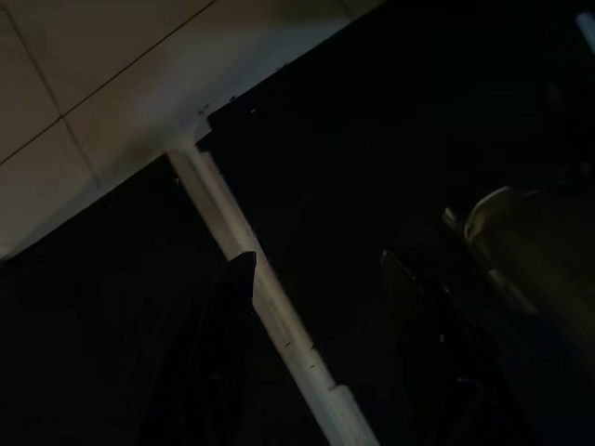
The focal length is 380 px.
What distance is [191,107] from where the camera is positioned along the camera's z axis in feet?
2.286

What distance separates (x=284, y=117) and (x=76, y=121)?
428 mm

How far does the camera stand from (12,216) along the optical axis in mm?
789

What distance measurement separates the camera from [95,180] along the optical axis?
745 mm

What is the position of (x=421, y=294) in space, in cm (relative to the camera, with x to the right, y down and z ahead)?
(2.8, 1.7, 8.9)

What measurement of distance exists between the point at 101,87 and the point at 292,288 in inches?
21.17

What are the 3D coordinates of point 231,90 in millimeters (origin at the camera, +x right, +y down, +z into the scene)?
(-125, -240, 681)

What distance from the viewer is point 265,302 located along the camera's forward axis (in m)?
0.688

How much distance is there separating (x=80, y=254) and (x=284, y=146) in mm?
468

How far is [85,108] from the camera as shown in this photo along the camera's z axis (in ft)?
2.445

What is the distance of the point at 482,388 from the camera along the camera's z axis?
0.066 metres

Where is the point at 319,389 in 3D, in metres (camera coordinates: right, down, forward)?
(0.035, 0.299, 0.680)

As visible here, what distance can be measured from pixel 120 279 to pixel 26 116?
392mm

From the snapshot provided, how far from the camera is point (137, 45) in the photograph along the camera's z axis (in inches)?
28.22

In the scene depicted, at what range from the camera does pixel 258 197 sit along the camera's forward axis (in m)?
0.679

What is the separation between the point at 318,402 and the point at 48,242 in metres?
0.624

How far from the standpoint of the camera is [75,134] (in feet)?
2.468

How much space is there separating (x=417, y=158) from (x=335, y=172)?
0.457ft
